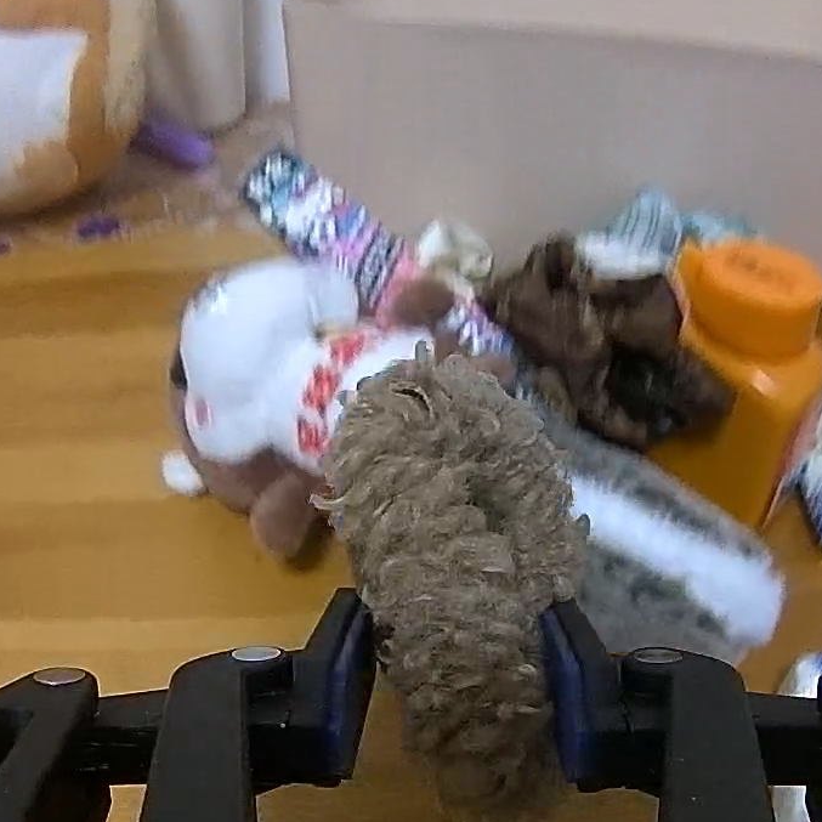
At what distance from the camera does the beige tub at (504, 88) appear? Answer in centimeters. The camera is separated from the beige tub at (504, 88) by 30.6 cm.
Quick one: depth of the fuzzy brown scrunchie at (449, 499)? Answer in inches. The fuzzy brown scrunchie at (449, 499) lies at roughly 5.3 in from the camera.
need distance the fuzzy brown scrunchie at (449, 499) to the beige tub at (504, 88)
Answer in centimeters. Between the fuzzy brown scrunchie at (449, 499) and the beige tub at (504, 88), the distance is 21.2 cm.
